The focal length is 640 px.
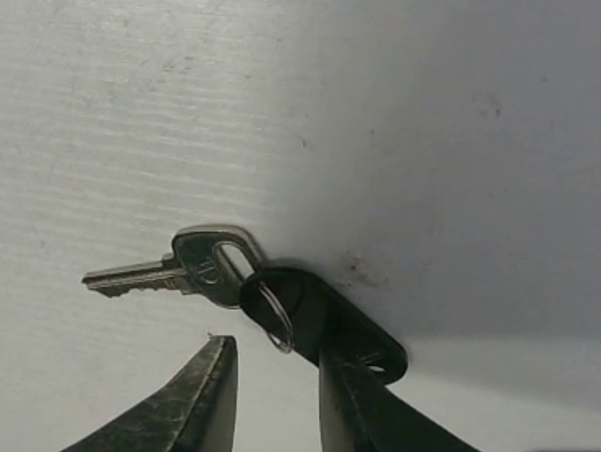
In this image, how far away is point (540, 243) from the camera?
4.73 inches

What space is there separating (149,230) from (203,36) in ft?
0.175

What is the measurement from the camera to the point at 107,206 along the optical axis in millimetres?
140

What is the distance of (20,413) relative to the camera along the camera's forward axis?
0.795ft

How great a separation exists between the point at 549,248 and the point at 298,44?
0.060 metres

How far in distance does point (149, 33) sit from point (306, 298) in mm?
64

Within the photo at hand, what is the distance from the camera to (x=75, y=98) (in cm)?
12.0

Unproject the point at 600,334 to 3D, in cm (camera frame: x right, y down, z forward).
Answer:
(6.4, 2.3, 13.5)

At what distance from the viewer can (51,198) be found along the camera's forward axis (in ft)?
0.468

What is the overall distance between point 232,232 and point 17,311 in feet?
0.286

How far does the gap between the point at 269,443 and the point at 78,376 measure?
0.067 metres

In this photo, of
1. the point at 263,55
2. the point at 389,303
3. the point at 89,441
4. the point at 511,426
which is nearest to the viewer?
the point at 89,441

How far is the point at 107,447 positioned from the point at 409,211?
0.228ft

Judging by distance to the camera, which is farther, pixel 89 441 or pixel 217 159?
pixel 217 159

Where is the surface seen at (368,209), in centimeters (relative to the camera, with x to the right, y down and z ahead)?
(1.3, -0.3, 12.4)

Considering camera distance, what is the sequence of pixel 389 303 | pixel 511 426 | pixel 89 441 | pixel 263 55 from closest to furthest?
pixel 89 441, pixel 263 55, pixel 389 303, pixel 511 426

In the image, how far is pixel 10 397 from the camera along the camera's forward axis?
0.234 meters

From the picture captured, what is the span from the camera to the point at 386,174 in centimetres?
11.7

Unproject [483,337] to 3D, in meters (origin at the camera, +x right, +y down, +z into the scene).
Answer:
(0.042, 0.025, 0.144)

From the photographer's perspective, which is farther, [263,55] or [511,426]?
[511,426]

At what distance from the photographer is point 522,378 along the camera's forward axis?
0.499ft

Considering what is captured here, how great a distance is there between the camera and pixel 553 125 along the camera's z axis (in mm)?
102

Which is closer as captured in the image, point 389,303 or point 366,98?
point 366,98
